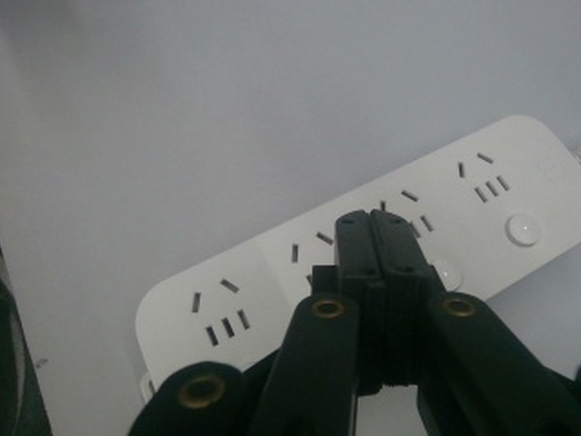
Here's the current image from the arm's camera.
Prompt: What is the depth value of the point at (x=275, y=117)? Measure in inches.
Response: 8.8

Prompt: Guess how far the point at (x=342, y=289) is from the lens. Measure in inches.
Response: 3.0

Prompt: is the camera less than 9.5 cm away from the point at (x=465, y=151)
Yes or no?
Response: No.

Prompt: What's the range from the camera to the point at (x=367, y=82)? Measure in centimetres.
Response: 23.2

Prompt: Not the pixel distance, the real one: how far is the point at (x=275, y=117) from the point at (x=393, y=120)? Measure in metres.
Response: 0.067

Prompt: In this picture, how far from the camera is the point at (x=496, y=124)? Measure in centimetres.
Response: 18.4

